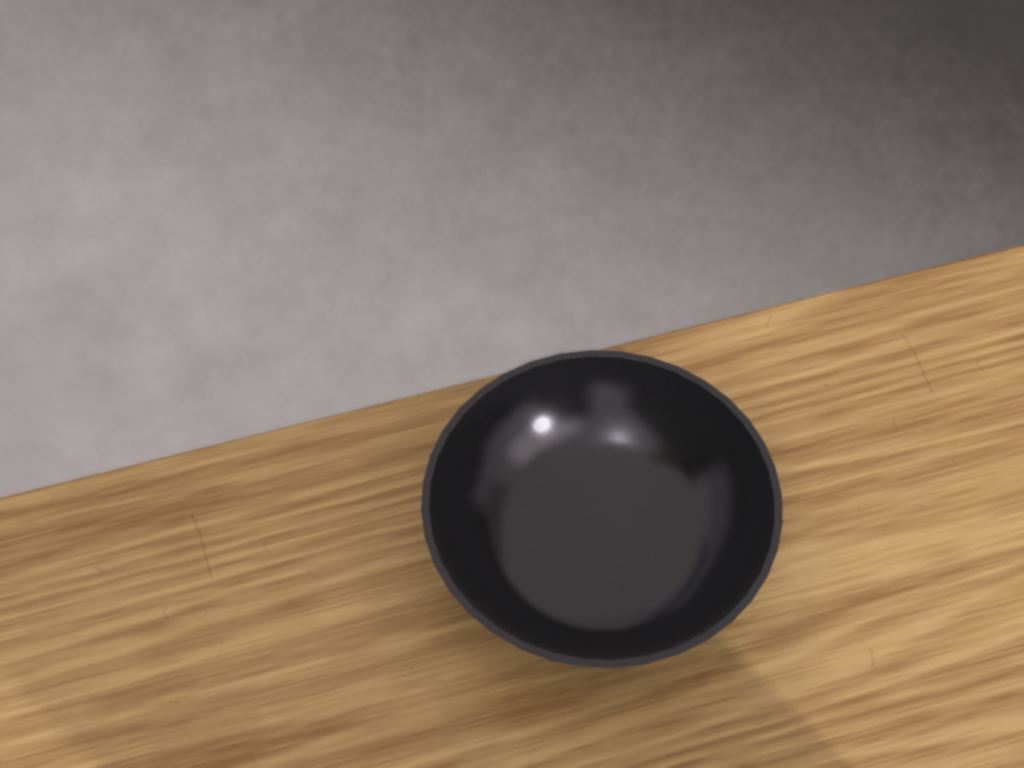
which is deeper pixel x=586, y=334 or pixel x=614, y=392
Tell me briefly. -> Looks like pixel x=586, y=334.
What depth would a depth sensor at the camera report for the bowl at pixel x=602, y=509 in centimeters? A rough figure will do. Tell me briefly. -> The camera is 92 cm from the bowl at pixel x=602, y=509.
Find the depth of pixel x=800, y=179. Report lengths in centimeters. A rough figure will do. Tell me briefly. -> It's about 217 cm away.
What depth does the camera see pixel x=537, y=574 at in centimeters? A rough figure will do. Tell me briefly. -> Looks like 90 cm.
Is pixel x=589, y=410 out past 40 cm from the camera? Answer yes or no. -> Yes.
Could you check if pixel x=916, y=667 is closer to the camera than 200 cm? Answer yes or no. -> Yes.
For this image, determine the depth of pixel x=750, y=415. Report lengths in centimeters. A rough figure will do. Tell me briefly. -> It's roughly 95 cm from the lens.
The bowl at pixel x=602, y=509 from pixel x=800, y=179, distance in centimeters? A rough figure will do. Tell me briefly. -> Best guess: 130 cm.
